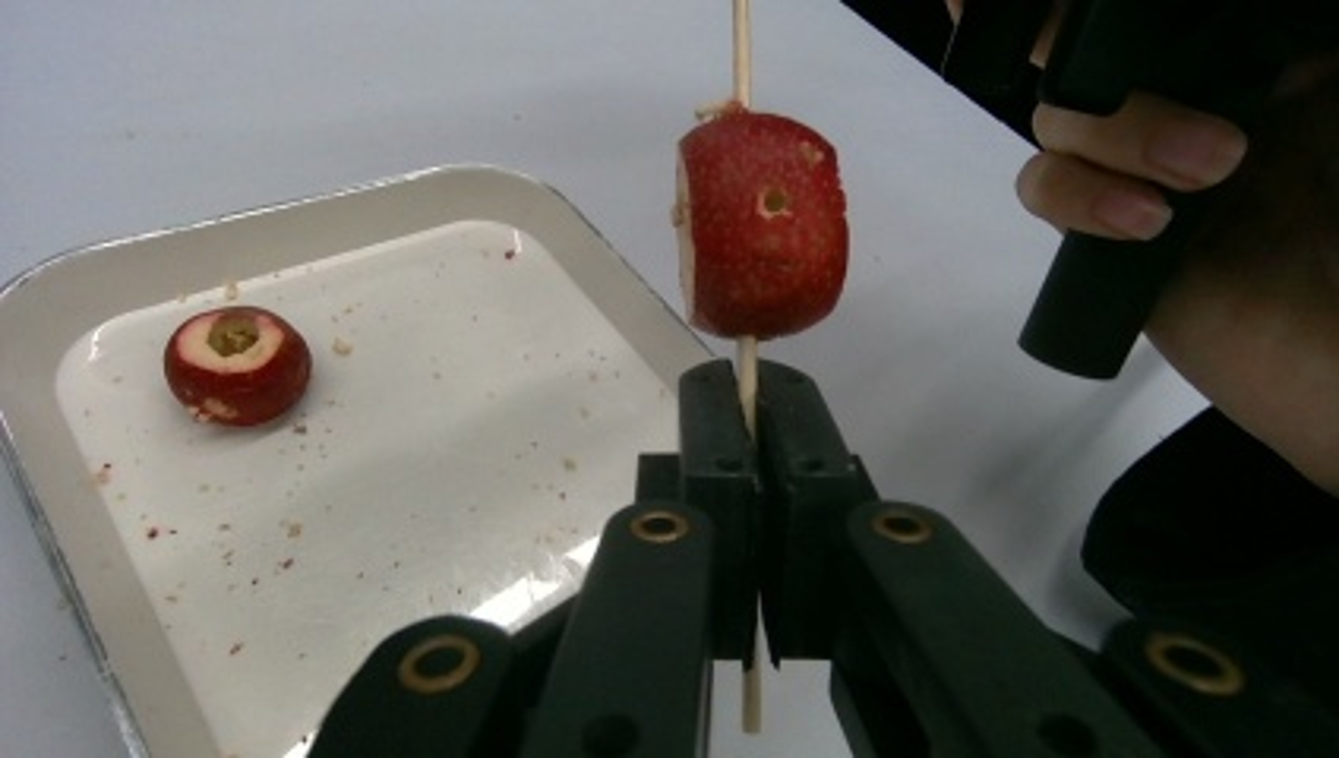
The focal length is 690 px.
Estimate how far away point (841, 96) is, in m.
0.382
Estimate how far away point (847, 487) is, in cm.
7.5
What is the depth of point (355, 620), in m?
0.146
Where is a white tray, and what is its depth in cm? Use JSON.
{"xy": [257, 544], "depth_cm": 14.9}
